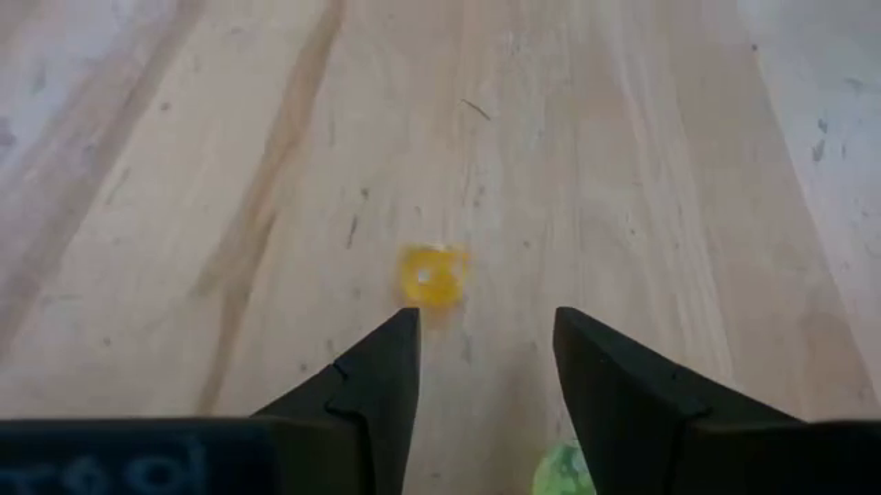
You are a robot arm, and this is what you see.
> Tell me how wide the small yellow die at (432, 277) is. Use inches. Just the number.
0.7
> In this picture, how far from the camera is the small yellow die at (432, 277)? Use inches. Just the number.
5.0
